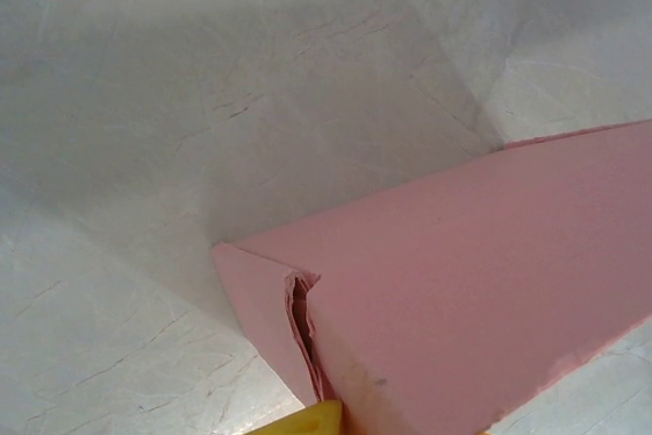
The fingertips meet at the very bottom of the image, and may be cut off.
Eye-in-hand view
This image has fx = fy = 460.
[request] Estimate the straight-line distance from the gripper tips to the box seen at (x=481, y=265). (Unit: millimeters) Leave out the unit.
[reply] 41
